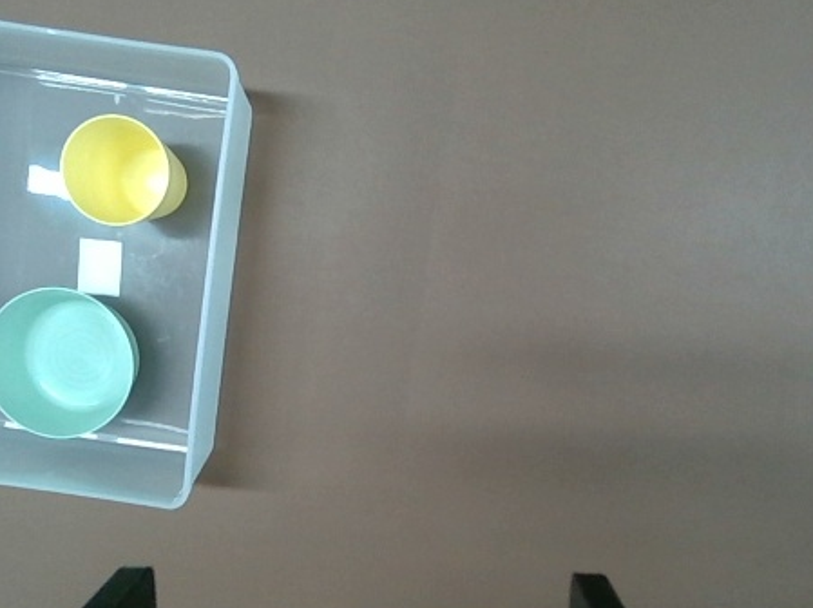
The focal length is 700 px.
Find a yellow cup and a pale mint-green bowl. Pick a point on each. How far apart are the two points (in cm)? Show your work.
Yellow cup: pixel (124, 180), depth ≈ 55.9 cm
Pale mint-green bowl: pixel (60, 351), depth ≈ 58.6 cm
Difference across the image ≈ 15.2 cm
Depth difference = 58.6 − 55.9 = 2.7 cm
Straight-line distance = √(difference across the image² + depth difference²) = √(15.2² + 2.7²) = 15.4 cm
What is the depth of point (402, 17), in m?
0.564
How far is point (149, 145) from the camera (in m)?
0.548
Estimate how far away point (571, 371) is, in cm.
59.9
